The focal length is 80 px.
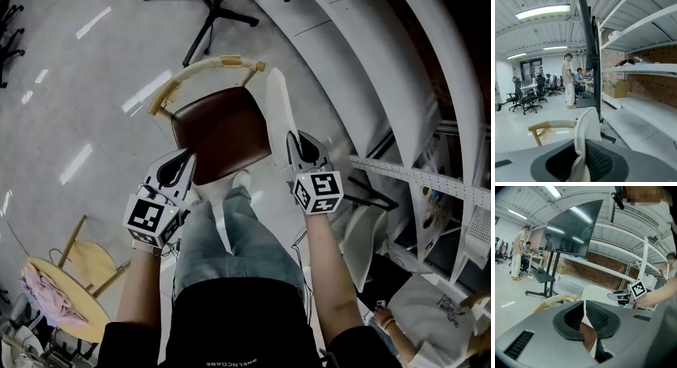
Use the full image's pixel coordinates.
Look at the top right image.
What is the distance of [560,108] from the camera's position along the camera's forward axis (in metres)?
2.23

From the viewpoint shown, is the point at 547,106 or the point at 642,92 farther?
the point at 547,106

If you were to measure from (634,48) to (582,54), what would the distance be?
445.4cm

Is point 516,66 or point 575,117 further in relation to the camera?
point 516,66

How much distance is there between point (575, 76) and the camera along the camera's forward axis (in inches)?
103.59

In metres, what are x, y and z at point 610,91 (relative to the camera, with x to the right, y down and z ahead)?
(0.361, 0.010, 1.114)

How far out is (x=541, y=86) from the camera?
8.774ft

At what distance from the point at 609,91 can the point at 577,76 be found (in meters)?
1.72

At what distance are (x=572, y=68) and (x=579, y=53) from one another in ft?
3.74

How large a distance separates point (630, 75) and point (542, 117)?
2.27 m

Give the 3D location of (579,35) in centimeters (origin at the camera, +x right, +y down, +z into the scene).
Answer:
(-29.2, -263.8, 332.0)

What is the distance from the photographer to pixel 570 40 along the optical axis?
3703 millimetres

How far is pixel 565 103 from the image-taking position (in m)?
2.66

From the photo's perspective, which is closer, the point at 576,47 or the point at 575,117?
the point at 575,117

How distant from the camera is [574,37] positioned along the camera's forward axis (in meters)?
3.41

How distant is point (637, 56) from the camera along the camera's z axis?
1.26 metres

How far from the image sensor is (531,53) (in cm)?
383.5

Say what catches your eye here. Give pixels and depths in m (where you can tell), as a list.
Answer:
- backrest [551, 125]: 0.365 m
- cushion [585, 121]
